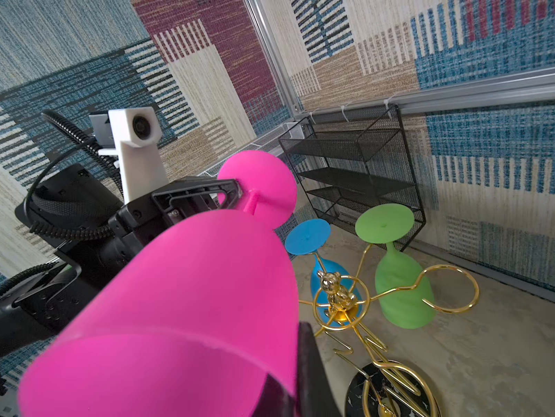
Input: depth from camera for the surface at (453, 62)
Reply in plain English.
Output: Measured from the camera, the surface at (453, 62) is 36.1 cm away.
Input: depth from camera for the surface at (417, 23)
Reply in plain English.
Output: Measured from the camera, the surface at (417, 23) is 37.1 cm away.
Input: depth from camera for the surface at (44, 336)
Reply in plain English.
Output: Measured from the camera, the surface at (44, 336) is 26.6 cm away.
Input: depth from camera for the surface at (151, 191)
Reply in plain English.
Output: Measured from the camera, the surface at (151, 191) is 22.3 cm away.
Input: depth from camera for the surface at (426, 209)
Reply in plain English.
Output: Measured from the camera, the surface at (426, 209) is 57.7 cm away.
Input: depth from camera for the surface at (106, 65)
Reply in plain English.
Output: Measured from the camera, the surface at (106, 65) is 57.1 cm away.
